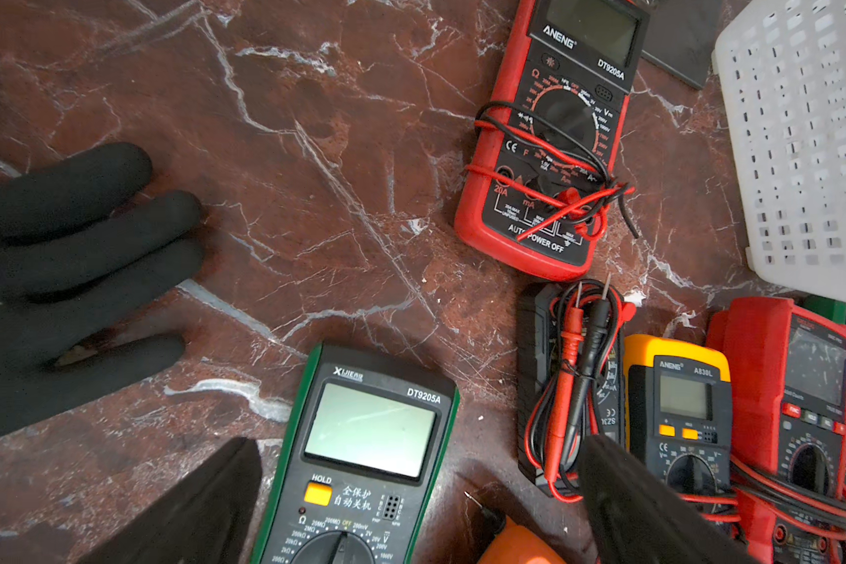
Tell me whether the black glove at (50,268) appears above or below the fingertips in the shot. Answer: The black glove at (50,268) appears above the fingertips in the shot.
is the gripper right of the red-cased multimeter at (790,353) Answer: No
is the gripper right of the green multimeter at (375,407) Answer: Yes
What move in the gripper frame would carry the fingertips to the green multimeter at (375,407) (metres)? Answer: The TCP reaches the green multimeter at (375,407) after a tool-frame translation of 0.022 metres left, 0.055 metres down and 0.063 metres forward.
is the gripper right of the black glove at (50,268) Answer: Yes
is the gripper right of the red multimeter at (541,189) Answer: No
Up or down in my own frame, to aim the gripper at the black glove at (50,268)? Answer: To aim directly at the black glove at (50,268), the end effector must shift, in its own frame, up.
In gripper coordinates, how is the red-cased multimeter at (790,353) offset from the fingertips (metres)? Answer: Shift 0.246 metres right, 0.061 metres down and 0.109 metres forward.
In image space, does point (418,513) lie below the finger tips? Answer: Yes.
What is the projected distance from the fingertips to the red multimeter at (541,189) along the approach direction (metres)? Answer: 0.116 metres more.
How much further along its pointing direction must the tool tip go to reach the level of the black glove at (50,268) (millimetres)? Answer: About 68 millimetres, forward only.
